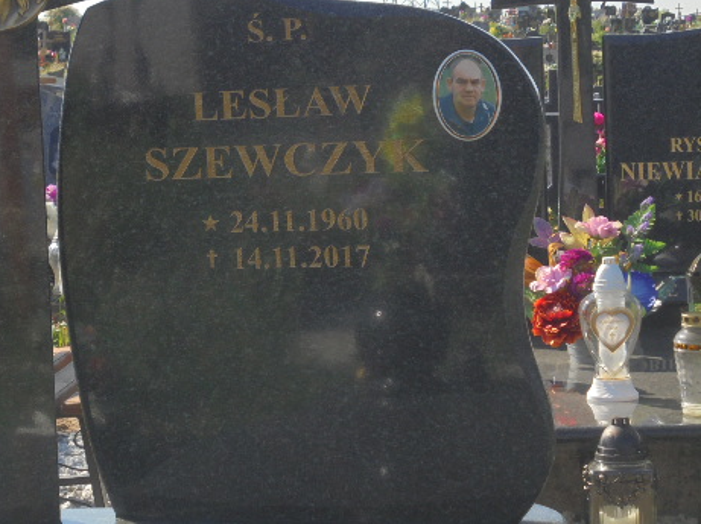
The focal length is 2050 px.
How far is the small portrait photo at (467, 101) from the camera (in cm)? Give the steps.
Edges: (467, 51), (467, 140)
True size ~ 12.3 cm
Apparent size = 140 - 51 = 89 px
Distance = focal length * true size / apparent size = 2050 * 12.3 / 89 = 283.3 cm
